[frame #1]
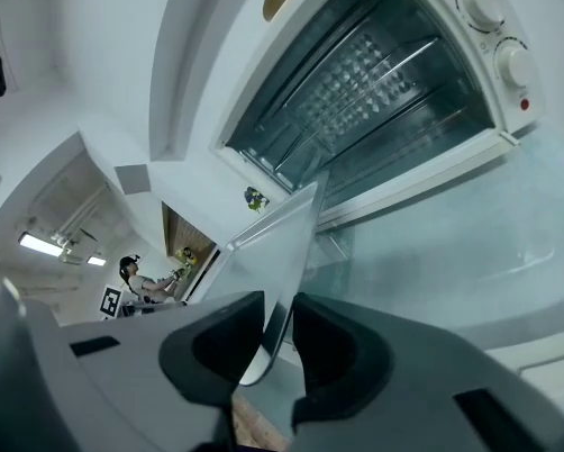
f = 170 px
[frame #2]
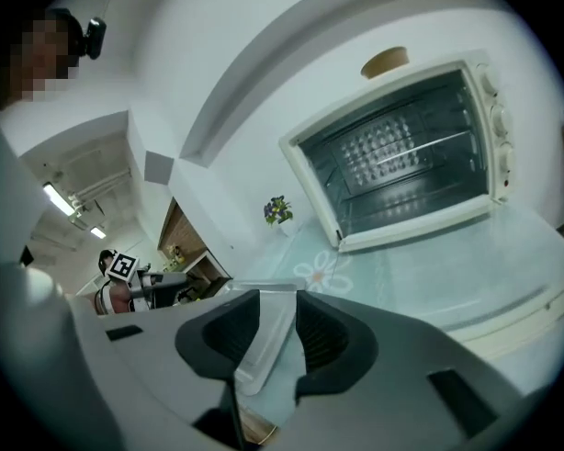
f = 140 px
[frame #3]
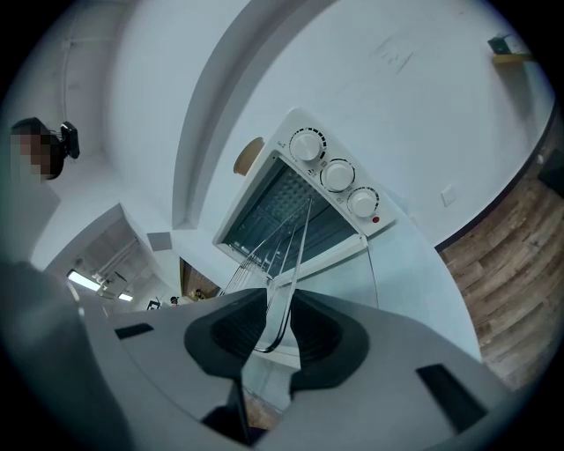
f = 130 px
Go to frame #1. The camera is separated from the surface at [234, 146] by 26.4 cm.
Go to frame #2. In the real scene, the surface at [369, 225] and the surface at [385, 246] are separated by 5.8 cm, point to point.
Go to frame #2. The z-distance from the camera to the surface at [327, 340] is 6.3 cm.
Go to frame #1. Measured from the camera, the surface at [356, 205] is 24.2 cm away.
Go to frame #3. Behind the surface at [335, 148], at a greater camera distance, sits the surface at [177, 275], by 200.6 cm.
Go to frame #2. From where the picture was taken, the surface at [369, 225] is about 27.7 cm away.
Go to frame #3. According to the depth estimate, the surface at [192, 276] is 220.7 cm from the camera.
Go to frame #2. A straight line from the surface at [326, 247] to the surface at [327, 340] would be 30.2 cm long.
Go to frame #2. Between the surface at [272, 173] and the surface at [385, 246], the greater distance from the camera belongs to the surface at [272, 173].
